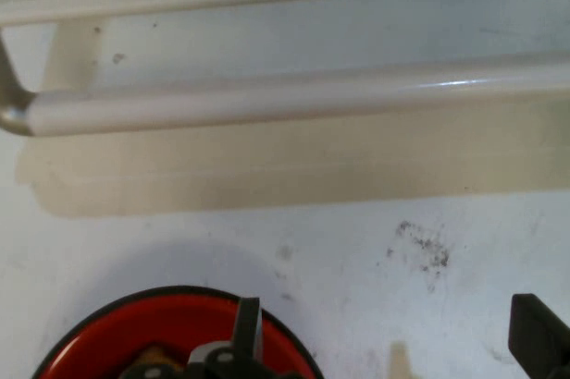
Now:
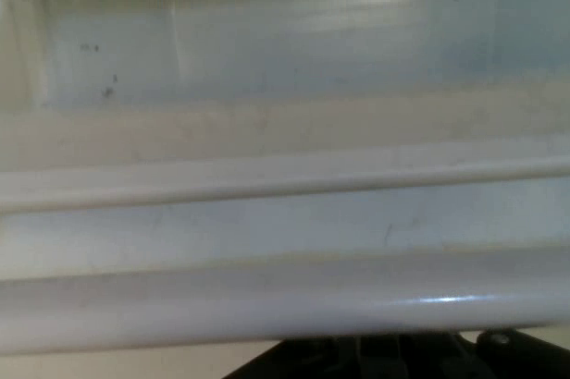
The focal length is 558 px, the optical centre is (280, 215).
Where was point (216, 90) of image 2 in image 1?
out of view
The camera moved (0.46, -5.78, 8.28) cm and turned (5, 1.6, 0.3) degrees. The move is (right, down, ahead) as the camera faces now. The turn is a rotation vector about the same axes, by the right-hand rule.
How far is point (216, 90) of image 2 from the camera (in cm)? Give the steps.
In image 1: out of view, so can't triangulate
Depth ~ 29.8 cm
